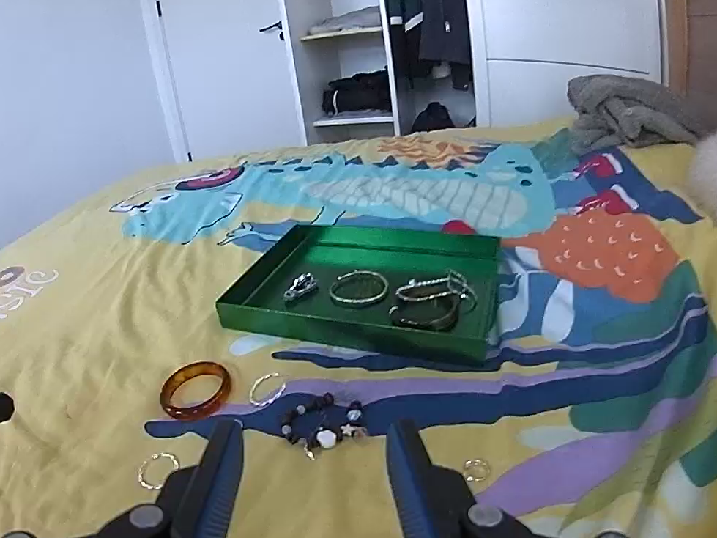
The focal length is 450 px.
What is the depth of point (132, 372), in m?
0.477
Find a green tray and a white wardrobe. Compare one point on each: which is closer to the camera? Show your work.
Green tray: at (368, 245), depth ≈ 62.8 cm
White wardrobe: at (563, 1), depth ≈ 109.9 cm
Depths: 62.8 < 109.9
Closer: green tray
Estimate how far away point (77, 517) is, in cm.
31.8
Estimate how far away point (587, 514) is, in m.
0.243
